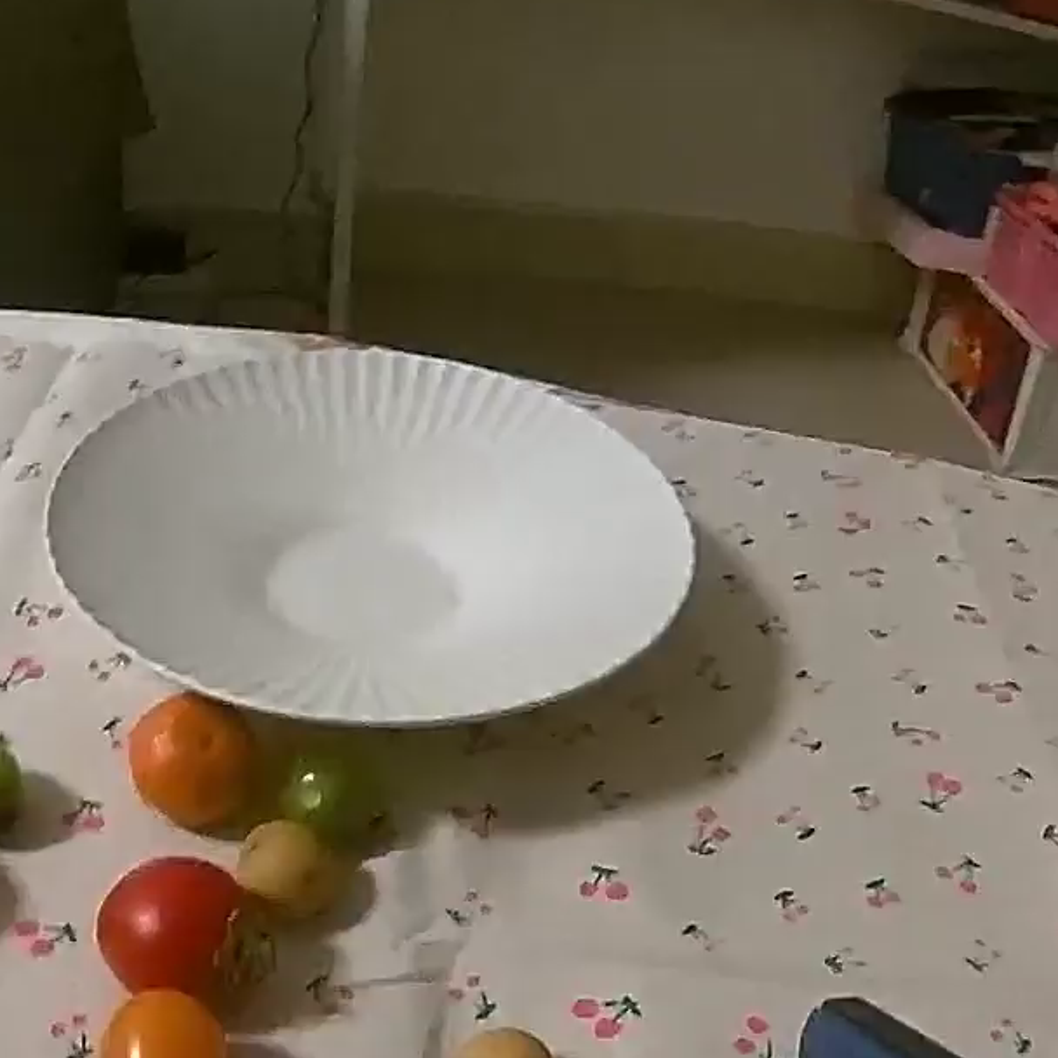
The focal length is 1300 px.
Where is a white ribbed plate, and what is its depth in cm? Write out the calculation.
Position in the image: (336, 531)
Opposite edges: (47, 536), (691, 536)
Size in the image = 691 - 47 = 644 px
True size ≈ 20.9 cm
Depth = focal length × true size / size in the image = 1300 × 20.9 / 644 = 42.2 cm
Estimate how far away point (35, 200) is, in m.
0.938
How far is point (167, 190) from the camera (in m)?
1.349
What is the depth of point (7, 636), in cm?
42.4
